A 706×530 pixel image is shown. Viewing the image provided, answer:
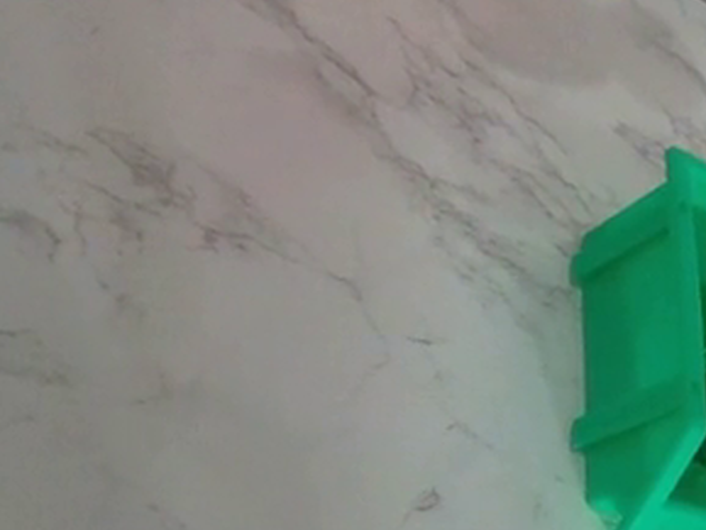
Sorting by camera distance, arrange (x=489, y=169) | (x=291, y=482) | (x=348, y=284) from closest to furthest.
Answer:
(x=291, y=482), (x=348, y=284), (x=489, y=169)

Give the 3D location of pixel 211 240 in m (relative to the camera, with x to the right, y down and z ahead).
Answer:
(-0.058, -0.010, 0.396)

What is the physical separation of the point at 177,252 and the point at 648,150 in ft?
1.027

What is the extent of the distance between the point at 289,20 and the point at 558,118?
16.7cm

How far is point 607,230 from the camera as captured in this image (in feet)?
1.515

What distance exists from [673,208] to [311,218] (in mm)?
162

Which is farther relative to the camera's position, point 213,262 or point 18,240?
point 213,262

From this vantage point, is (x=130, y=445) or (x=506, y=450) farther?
(x=506, y=450)

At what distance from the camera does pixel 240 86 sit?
0.436m

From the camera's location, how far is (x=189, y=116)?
16.37 inches

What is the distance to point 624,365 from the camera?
43.0cm

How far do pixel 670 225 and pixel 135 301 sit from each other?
0.759 feet

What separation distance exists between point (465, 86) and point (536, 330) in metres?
0.139

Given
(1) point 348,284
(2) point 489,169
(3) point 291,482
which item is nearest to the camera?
(3) point 291,482

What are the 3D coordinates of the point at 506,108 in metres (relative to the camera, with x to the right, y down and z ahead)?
(0.084, -0.085, 0.518)

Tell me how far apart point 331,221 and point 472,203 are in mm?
85

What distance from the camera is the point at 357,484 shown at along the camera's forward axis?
0.382m

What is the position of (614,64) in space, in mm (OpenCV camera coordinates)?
(162, -124, 584)

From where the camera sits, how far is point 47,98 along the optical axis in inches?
15.21

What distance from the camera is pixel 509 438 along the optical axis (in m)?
0.428

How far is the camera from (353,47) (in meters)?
0.481

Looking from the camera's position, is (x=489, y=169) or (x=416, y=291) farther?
(x=489, y=169)

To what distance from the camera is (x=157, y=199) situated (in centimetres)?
39.1
